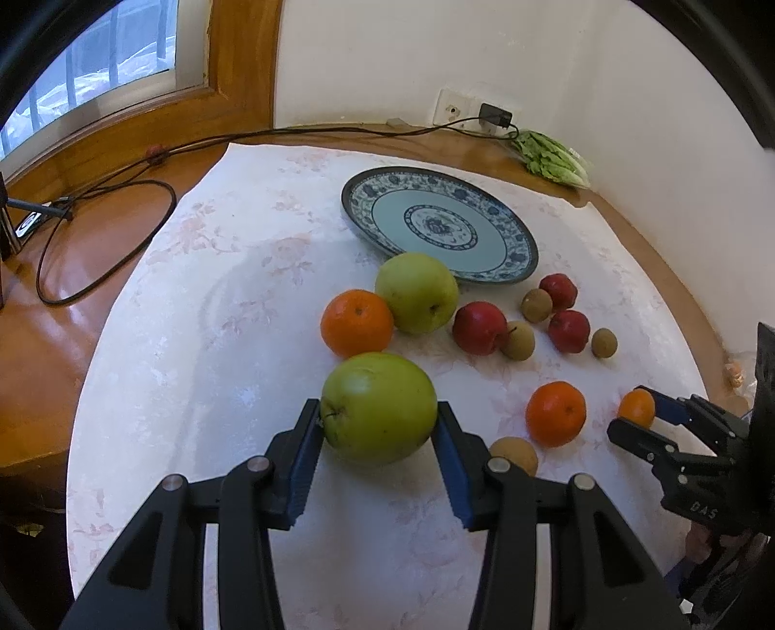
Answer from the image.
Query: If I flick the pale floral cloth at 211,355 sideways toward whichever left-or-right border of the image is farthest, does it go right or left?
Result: right
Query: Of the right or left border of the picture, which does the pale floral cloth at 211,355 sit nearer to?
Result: left
